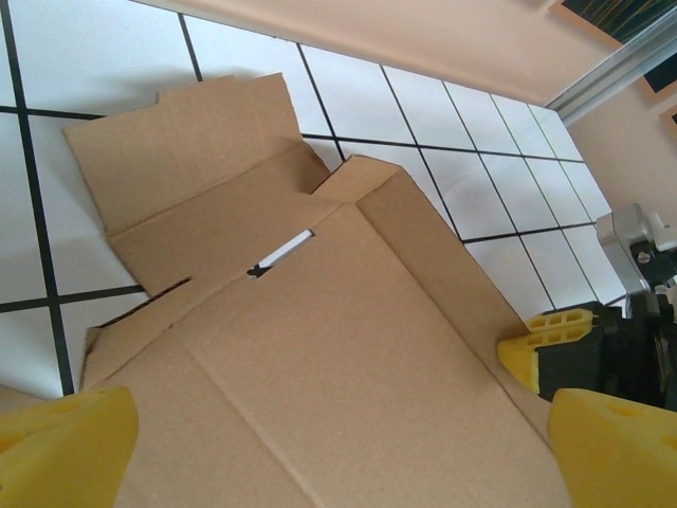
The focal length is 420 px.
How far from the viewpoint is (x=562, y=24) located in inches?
20.18

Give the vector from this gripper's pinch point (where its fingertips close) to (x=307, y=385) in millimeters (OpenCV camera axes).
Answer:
(-17, 36, 135)

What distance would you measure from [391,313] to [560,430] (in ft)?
0.641

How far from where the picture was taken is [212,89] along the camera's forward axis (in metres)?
0.238

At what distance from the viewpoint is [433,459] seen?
0.832ft

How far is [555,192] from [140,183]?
19.31 inches

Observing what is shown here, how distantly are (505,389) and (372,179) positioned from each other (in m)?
0.185

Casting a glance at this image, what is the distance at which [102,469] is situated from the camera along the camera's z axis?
0.268 ft

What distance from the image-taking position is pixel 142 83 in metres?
0.251

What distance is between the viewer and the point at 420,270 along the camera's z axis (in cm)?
30.2

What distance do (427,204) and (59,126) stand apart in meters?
0.219

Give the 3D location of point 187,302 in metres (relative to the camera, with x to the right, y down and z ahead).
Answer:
(-0.075, 0.023, 0.211)

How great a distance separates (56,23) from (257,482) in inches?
10.63

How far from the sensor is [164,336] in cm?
19.8

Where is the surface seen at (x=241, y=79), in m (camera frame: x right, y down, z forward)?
(-0.068, -0.127, 0.299)

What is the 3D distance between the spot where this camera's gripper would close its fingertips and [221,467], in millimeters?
125

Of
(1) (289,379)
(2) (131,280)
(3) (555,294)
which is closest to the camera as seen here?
(2) (131,280)

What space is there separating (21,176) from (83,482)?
0.565 ft

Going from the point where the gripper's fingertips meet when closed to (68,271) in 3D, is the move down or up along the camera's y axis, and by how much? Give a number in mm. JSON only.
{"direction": "up", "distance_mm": 27}

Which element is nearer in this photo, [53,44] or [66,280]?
[66,280]

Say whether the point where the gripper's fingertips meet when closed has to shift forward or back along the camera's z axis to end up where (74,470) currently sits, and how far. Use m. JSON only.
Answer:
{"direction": "back", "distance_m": 0.020}

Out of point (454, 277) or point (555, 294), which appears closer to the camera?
point (454, 277)

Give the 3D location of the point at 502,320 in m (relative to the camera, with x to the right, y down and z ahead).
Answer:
(0.116, 0.044, 0.291)

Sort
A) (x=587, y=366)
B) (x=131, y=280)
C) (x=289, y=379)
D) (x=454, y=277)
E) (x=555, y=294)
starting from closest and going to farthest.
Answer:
1. (x=131, y=280)
2. (x=289, y=379)
3. (x=587, y=366)
4. (x=454, y=277)
5. (x=555, y=294)

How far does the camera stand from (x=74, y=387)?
0.559 feet

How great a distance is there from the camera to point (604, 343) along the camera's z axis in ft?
0.803

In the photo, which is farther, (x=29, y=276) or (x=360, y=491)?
(x=360, y=491)
